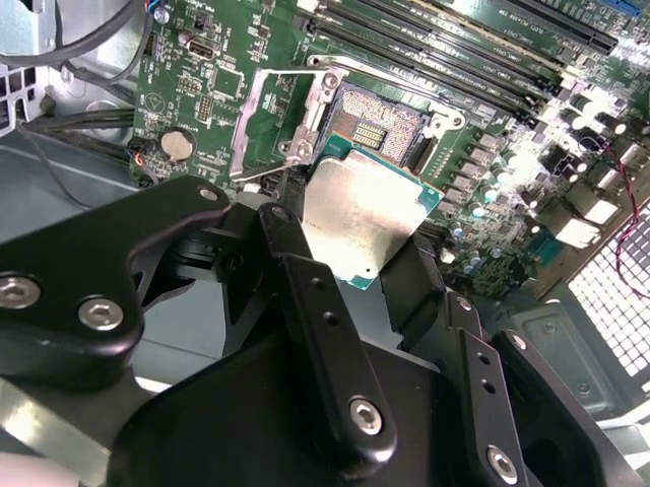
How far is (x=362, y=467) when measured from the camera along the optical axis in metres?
0.06

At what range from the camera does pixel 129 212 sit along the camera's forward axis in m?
0.09

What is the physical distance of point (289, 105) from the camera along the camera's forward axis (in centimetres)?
24.7

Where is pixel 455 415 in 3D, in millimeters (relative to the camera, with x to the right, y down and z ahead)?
(27, 36, 81)

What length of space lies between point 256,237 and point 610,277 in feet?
0.78

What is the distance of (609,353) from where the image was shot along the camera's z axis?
0.23 metres

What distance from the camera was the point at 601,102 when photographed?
239 mm

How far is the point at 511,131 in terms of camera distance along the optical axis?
252mm

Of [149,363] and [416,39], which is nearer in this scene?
[149,363]

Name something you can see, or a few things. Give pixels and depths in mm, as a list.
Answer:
- cpu cover (272, 116): 251 mm

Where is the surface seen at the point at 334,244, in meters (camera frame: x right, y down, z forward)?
(0.004, 0.001, 0.152)

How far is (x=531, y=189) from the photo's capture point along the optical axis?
274 mm

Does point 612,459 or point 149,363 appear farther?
point 149,363

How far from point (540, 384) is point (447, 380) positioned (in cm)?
3.0

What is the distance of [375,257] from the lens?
0.16 m

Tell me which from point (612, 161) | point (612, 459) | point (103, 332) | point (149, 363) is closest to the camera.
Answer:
point (103, 332)

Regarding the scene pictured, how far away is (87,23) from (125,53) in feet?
0.08

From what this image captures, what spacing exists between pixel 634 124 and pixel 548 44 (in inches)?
3.10
